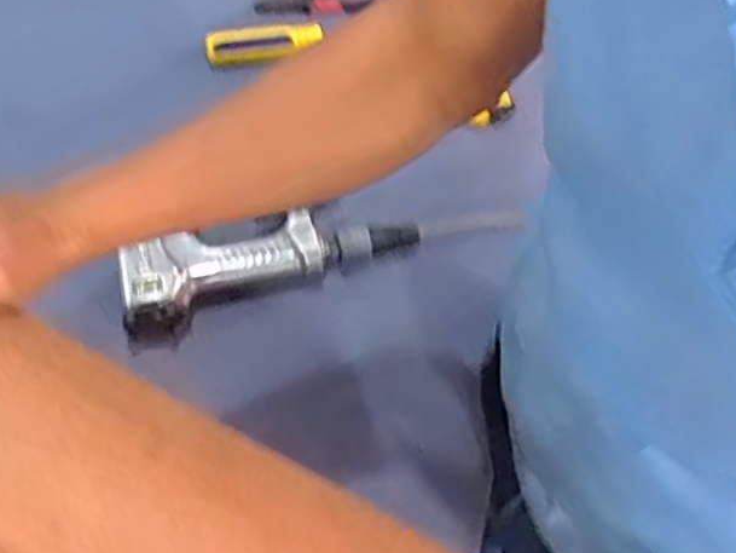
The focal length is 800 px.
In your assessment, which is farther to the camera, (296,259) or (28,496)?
(296,259)

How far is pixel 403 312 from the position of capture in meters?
0.689

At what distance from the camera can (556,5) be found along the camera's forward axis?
329 mm

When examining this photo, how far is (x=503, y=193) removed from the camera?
712mm

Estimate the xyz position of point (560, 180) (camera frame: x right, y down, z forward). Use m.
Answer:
(0.083, -0.042, 0.366)

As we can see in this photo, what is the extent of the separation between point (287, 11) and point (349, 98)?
1.410 ft

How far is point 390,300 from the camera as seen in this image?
69.3cm

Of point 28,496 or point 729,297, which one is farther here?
point 28,496

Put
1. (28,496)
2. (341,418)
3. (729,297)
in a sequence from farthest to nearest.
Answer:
1. (341,418)
2. (28,496)
3. (729,297)

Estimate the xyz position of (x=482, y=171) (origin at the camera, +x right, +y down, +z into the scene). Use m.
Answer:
(0.098, -0.091, 0.712)

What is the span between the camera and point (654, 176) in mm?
300

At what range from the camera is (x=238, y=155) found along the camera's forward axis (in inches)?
16.60

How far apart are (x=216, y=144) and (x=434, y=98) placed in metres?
0.116

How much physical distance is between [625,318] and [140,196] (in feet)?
0.786

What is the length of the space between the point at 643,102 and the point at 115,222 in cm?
25.4

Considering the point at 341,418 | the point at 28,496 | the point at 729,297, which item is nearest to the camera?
the point at 729,297

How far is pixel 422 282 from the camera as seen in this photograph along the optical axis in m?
0.698

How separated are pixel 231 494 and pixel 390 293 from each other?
386 mm

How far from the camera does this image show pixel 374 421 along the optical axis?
2.129 ft

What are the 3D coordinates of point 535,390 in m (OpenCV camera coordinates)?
(0.095, 0.065, 0.475)

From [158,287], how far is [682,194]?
0.441m

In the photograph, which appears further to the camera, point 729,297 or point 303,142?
point 303,142

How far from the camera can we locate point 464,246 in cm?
70.4
